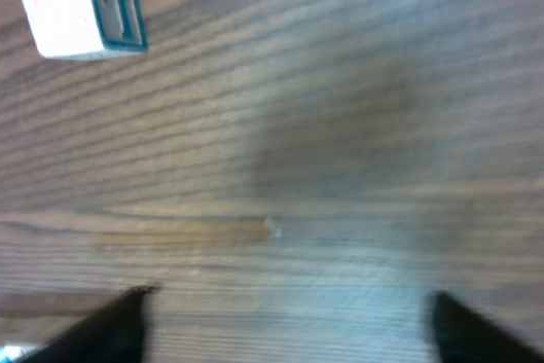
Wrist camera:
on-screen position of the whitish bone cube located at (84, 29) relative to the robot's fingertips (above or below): above
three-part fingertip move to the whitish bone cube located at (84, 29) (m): left by 0.083; up by 0.072; forward by 0.070
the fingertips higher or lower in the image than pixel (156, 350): higher
